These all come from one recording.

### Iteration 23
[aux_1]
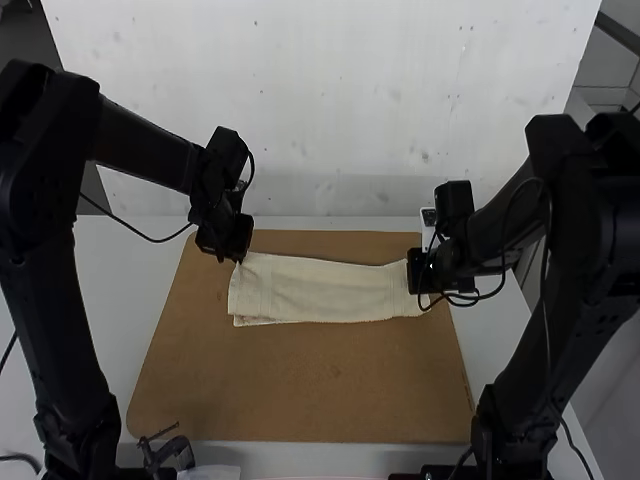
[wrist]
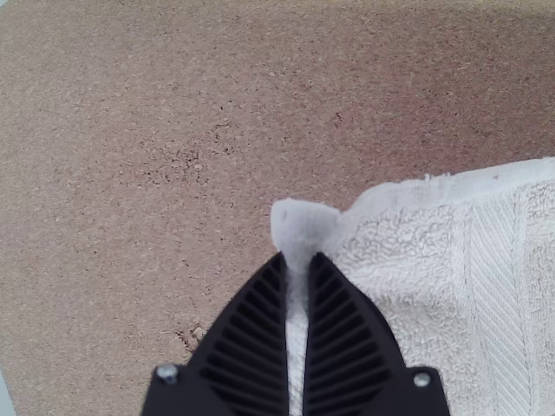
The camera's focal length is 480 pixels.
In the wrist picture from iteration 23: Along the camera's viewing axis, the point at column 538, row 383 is 16.2 cm out.
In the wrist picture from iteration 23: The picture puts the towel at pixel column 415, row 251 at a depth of 16.0 cm.

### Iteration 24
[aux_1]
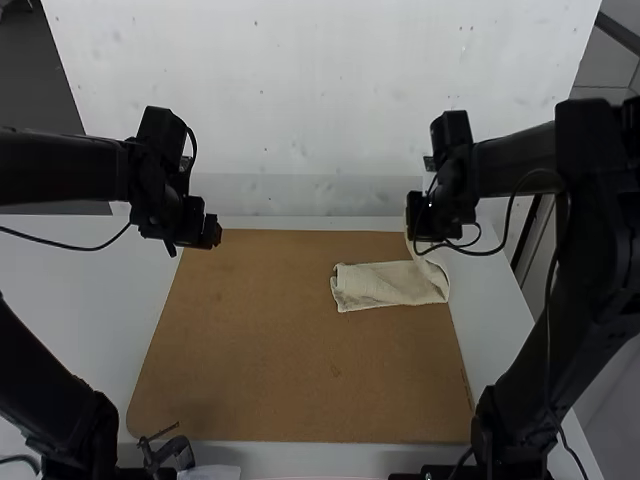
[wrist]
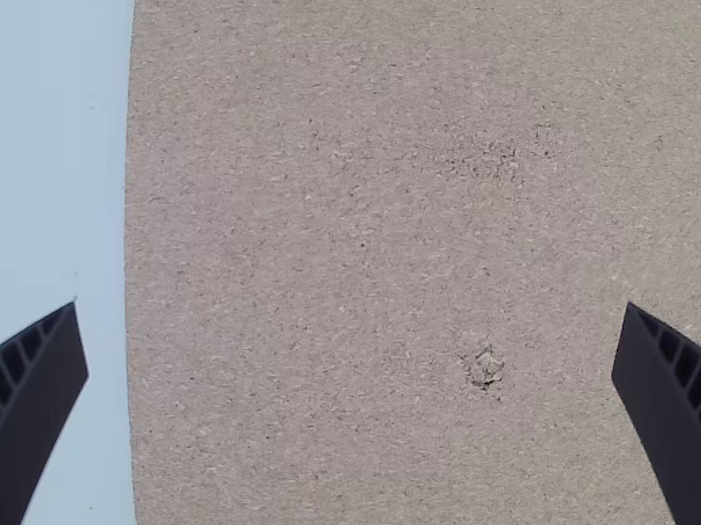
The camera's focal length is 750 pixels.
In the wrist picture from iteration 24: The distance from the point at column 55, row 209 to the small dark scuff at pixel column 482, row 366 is 16.3 cm.
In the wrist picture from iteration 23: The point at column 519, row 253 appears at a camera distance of 15.9 cm.
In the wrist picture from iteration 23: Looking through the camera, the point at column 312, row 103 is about 18.1 cm away.
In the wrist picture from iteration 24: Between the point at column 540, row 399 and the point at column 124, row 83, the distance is 18.7 cm.
